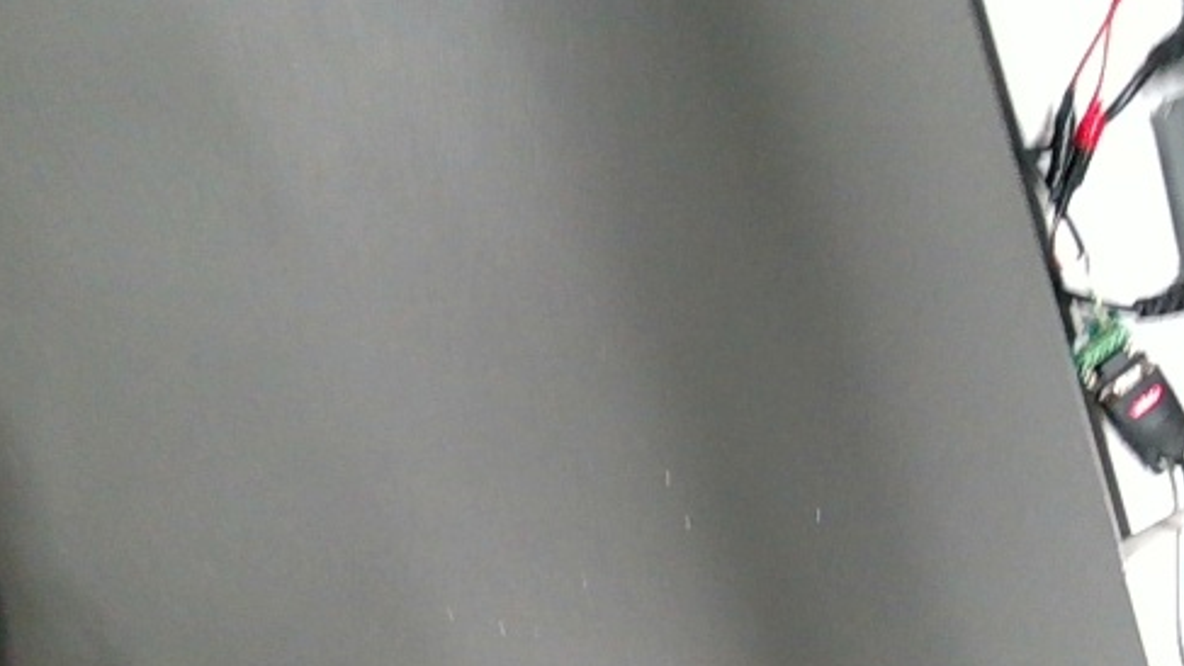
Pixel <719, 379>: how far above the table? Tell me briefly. Measured up from the table, pixel <719, 379> is at 0.000 m.
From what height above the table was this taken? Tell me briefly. The camera is 0.402 m above the table.
